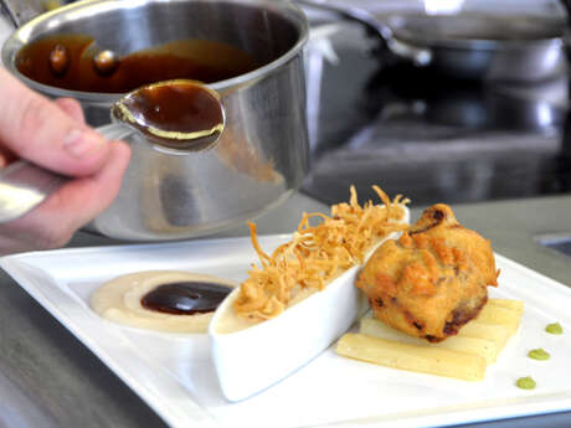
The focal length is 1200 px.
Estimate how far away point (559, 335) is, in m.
0.611
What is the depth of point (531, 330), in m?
0.616
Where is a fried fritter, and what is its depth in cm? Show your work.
Position in the image: (430, 277)
Edges: (375, 315), (487, 240)
Apparent size = √((487 − 375)² + (315 − 240)²) = 135 px
Actual size ≈ 6.7 cm
Distance = focal length × actual size ÷ apparent size = 1200 × 6.7 ÷ 135 = 59.6 cm
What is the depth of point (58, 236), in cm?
55.9
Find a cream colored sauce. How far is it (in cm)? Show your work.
Position in the image: (140, 316)
Edges: (91, 299), (235, 285)
Apparent size = √((235 − 91)² + (299 − 285)²) = 145 px
Actual size ≈ 7.7 cm
Distance = focal length × actual size ÷ apparent size = 1200 × 7.7 ÷ 145 = 63.7 cm
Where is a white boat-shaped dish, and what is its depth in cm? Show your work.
Position in the image: (286, 334)
Edges: (219, 376), (407, 222)
Apparent size = √((407 − 219)² + (376 − 222)²) = 243 px
Actual size ≈ 11.5 cm
Distance = focal length × actual size ÷ apparent size = 1200 × 11.5 ÷ 243 = 56.8 cm
